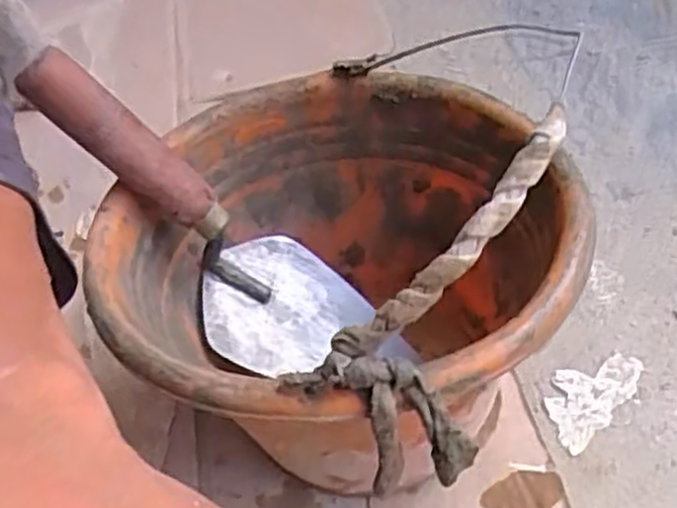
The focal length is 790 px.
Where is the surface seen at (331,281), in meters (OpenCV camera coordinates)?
(-0.003, 0.018, 0.527)

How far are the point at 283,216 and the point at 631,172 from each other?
0.550 metres

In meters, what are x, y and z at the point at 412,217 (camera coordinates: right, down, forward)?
(0.050, -0.024, 0.526)

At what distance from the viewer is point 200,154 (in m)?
0.492

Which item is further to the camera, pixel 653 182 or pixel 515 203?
pixel 653 182

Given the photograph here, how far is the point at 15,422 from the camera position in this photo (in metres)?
0.172

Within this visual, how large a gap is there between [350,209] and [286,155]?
5.6cm

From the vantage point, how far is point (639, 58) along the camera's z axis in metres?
1.129

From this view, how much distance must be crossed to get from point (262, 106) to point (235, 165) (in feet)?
0.132

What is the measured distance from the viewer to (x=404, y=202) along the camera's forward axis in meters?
0.524

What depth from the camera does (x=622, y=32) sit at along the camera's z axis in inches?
46.27

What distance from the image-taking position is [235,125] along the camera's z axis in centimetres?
48.7

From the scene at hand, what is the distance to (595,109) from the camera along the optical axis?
1.022 metres

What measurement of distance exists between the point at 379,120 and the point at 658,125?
2.039 feet

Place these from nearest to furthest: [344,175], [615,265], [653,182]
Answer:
[344,175] < [615,265] < [653,182]

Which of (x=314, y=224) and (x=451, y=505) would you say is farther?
(x=314, y=224)

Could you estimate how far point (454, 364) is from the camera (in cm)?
33.5

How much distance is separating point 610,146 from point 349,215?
0.547m

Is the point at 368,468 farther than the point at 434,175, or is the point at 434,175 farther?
the point at 434,175

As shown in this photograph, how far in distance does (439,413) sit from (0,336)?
0.611 feet

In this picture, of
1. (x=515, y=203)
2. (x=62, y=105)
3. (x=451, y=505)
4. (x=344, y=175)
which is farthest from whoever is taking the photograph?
(x=344, y=175)

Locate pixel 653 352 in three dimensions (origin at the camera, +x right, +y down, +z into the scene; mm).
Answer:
(300, 93, 725)

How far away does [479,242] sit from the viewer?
306 millimetres
